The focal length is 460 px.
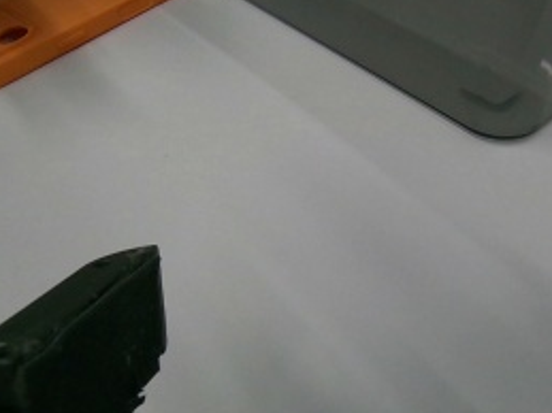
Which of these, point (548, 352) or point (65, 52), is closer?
point (548, 352)

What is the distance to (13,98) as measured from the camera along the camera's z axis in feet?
0.87

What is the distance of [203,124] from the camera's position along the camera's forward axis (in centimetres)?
22.5

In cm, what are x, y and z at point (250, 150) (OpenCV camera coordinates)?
(-1.0, -2.5, 20.8)

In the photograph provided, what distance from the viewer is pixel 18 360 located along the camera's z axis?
62 mm

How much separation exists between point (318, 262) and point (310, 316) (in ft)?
0.07

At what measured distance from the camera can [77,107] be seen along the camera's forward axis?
0.25 meters

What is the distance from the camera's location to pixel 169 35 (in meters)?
0.28

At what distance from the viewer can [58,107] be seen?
25.4 cm

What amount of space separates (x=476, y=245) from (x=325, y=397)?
74 mm

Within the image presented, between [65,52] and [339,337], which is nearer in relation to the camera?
[339,337]

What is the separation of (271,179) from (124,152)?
0.239 ft

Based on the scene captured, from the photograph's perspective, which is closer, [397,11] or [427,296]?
[427,296]

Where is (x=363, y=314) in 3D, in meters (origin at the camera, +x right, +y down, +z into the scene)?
(0.029, 0.036, 0.149)

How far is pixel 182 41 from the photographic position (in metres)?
0.28

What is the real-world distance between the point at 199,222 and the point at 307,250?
4.6 cm

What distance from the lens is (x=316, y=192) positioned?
186 millimetres

